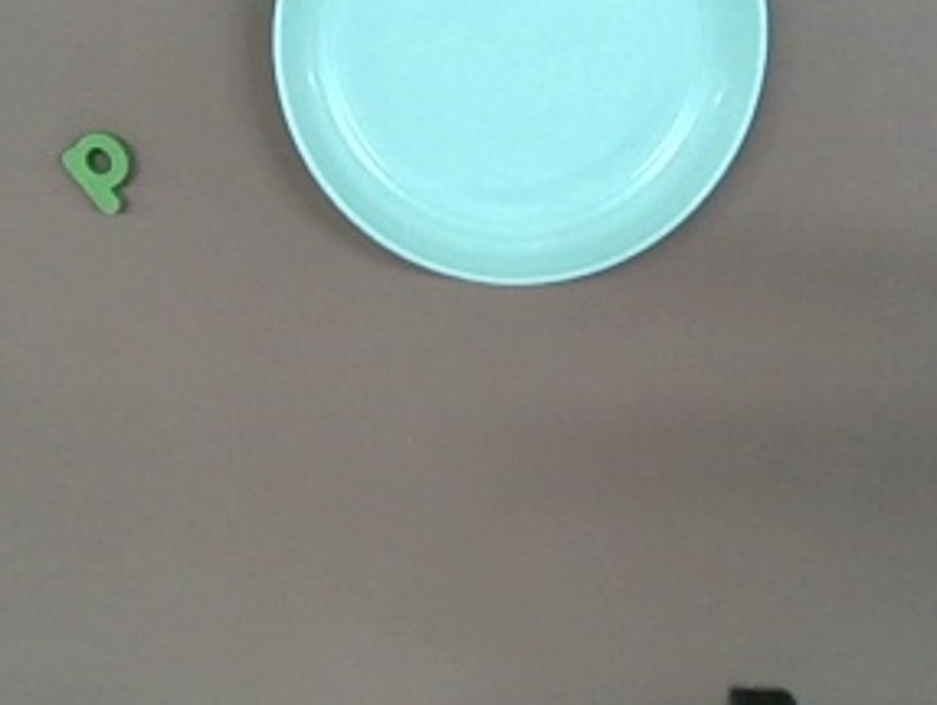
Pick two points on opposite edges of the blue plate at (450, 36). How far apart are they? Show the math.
Actual span ≈ 19.7 cm
Endpoints: (276, 36), (764, 36)
Span in the image = 764 − 276 = 488 px
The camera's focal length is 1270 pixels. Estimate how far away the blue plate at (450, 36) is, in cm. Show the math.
Depth = focal length × actual span ÷ span in the image = 1270 × 19.7 ÷ 488 = 51.3 cm
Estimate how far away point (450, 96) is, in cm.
53.3
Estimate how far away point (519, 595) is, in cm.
59.8
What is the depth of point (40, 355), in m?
0.563
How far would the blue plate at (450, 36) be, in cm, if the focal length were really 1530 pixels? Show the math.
Depth = focal length × actual span ÷ span in the image = 1530 × 19.7 ÷ 488 = 61.8 cm
